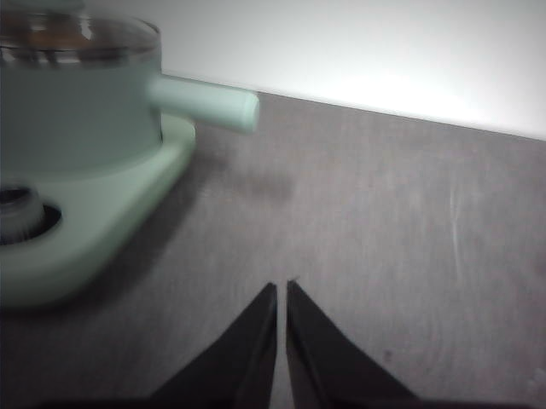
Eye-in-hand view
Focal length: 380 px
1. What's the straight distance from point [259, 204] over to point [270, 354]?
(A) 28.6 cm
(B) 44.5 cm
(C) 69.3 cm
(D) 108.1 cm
(A)
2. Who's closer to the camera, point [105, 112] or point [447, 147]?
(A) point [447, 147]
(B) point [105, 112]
(B)
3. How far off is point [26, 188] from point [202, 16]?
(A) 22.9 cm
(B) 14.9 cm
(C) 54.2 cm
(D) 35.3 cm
(C)
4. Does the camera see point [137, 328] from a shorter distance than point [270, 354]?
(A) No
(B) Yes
(A)
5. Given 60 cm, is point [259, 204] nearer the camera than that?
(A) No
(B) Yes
(B)
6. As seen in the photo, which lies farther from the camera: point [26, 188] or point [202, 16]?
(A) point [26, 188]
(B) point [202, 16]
(B)
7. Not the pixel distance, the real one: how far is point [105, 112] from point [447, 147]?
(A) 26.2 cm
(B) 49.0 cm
(B)
